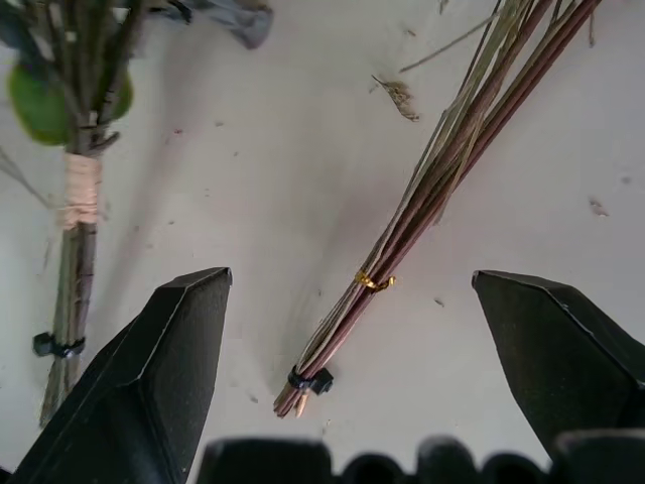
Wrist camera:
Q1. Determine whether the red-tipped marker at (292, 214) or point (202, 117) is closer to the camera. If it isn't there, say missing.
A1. missing

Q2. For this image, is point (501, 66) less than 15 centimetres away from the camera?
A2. Yes.

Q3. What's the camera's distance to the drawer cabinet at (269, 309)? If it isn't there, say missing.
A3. missing

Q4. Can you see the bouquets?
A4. Yes.

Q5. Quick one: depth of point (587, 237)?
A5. Somewhere near 12.8 centimetres.

